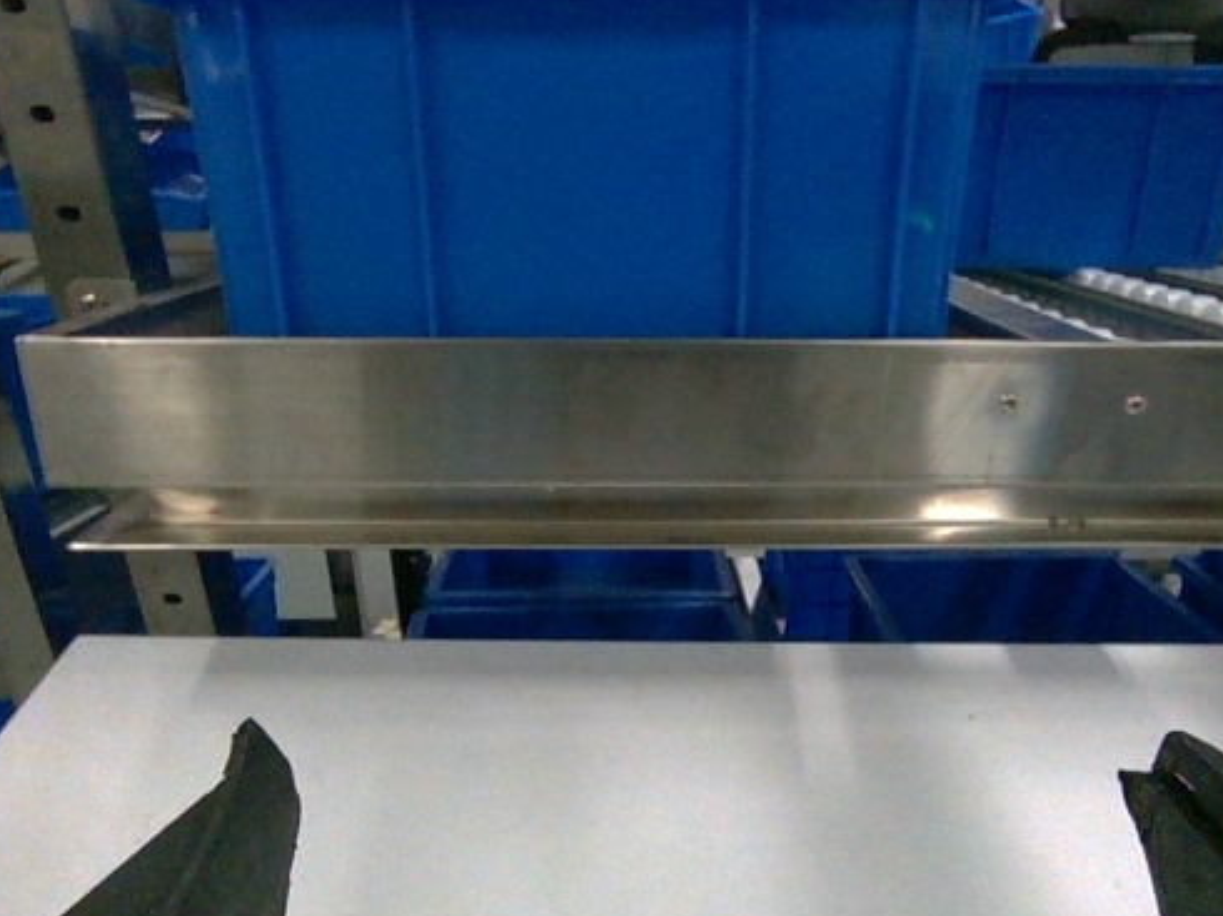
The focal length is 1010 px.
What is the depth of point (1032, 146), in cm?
89.7
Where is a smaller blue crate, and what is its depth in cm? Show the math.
Position in the image: (1022, 615)
Opposite edges: (856, 596), (1176, 600)
Apparent span = √((1176 - 856)² + (600 - 596)²) = 320 px
True span ≈ 36.4 cm
Distance from the camera = focal length · true span / apparent span = 1010 · 36.4 / 320 = 114.9 cm
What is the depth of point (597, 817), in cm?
44.3
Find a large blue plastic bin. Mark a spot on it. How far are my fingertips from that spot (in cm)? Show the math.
Where the fingertips would meet: pixel (719, 781), depth ≈ 10.0 cm
Large blue plastic bin: pixel (505, 141), depth ≈ 41.8 cm
Forward = object depth - fingertip depth = 41.8 - 10.0 = 31.8 cm
Right of the fingertips ≈ -6.1 cm
Down from the fingertips ≈ -19.4 cm
Total distance = √(forward² + right² + down²) = √(31.8² + (-6.1)² + (-19.4)²) = 37.7 cm
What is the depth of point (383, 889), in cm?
40.6
